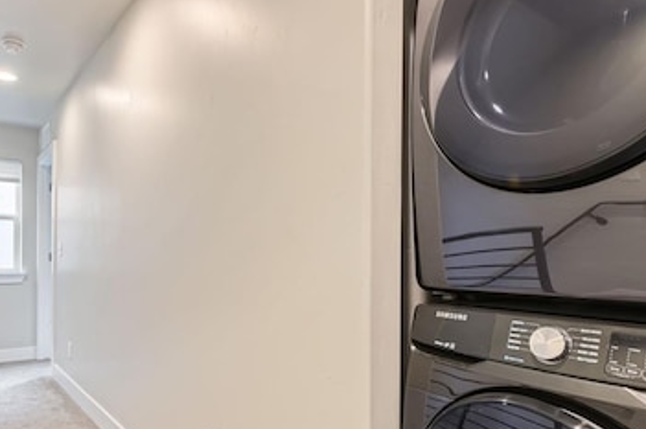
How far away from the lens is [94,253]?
9.65 ft

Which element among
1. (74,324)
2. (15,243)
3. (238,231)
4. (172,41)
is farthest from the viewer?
(15,243)

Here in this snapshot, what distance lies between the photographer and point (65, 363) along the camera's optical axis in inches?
140

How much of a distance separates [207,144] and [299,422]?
3.32 feet

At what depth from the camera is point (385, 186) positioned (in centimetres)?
111

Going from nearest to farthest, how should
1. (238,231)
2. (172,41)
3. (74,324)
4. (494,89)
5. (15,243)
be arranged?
1. (494,89)
2. (238,231)
3. (172,41)
4. (74,324)
5. (15,243)

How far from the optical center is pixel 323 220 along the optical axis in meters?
1.23

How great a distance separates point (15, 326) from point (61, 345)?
1.31m

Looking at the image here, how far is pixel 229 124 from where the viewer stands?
1653mm

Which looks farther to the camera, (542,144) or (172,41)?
(172,41)

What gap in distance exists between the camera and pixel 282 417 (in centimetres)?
133

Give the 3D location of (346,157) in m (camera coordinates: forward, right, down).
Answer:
(1.17, 0.05, -0.13)

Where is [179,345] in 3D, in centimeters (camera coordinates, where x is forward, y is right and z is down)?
(192, -58, 53)

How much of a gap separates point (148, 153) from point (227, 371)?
3.78 feet

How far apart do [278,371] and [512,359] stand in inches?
27.6

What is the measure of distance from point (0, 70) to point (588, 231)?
3791 mm

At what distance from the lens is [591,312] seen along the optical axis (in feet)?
2.66

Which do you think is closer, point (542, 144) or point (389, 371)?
point (542, 144)

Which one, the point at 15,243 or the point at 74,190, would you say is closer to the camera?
the point at 74,190

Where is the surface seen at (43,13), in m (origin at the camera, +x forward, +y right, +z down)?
(2.62, -1.50, -1.07)

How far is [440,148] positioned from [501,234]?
0.70 ft

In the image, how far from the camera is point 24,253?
4.67m

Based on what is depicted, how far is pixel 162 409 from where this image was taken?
2035 mm
